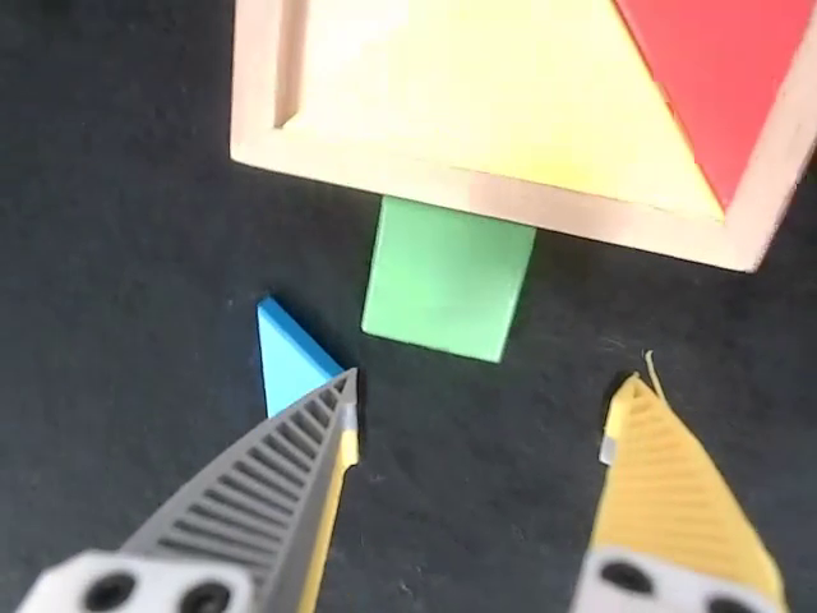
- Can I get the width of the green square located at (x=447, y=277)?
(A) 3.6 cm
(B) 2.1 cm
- A
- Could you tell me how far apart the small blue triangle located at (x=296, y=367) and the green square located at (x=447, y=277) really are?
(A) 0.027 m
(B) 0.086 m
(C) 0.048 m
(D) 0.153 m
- C
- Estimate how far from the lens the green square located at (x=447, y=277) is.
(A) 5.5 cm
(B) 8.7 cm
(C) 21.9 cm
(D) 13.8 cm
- D
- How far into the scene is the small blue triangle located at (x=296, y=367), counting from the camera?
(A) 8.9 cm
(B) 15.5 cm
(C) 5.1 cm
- B
